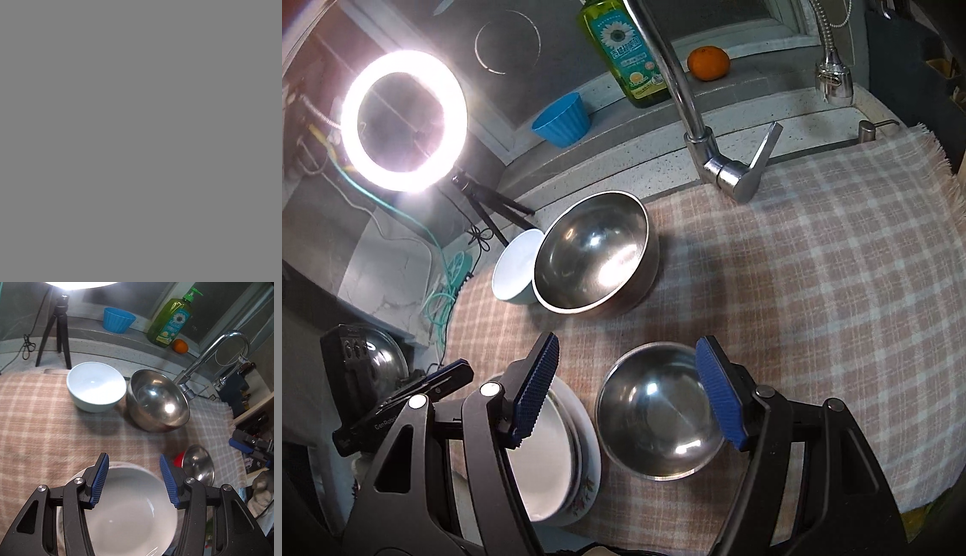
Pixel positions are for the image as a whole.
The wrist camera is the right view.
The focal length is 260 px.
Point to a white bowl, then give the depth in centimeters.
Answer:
(543,450), 25.1 centimeters

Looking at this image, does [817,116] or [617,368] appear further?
[817,116]

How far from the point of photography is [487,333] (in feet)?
1.32

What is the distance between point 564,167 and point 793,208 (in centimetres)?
40.3

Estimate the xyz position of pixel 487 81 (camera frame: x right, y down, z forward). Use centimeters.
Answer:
(-29.5, -40.5, 40.0)

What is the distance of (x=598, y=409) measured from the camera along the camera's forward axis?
197 mm

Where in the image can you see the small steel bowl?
(661, 411)

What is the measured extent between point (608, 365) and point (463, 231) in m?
0.61

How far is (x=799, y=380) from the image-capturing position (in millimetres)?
176

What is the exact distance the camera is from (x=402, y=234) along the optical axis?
22.78 inches

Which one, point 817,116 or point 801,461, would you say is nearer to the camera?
point 801,461

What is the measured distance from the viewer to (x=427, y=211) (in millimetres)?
552

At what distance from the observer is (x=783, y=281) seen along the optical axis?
22.1 cm

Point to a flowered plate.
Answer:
(590, 479)

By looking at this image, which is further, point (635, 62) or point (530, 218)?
point (530, 218)

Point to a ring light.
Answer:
(404, 120)

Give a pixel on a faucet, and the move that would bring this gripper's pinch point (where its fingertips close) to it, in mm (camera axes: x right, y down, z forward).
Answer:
(714, 163), offset (102, -160, 145)

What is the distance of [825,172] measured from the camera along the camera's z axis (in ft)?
0.78

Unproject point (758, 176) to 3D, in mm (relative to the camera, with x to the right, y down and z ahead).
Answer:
(147, -103, 250)

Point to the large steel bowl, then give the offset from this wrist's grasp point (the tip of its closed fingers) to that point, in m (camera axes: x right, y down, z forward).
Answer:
(594, 253), offset (-0.036, -0.057, 0.178)

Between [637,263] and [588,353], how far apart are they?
0.13 m

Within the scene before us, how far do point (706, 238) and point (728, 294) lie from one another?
72 mm

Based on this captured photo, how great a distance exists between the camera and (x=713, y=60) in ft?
0.99
